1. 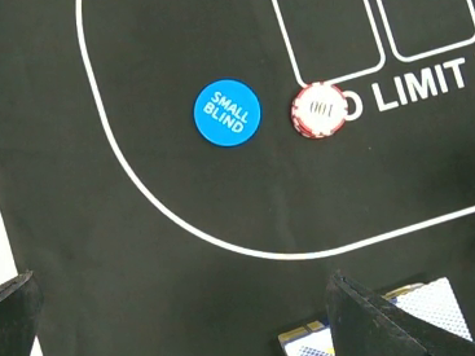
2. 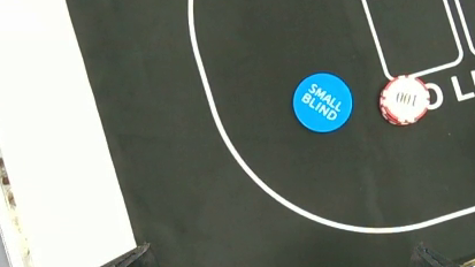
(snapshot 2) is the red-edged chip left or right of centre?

right

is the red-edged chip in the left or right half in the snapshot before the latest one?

right

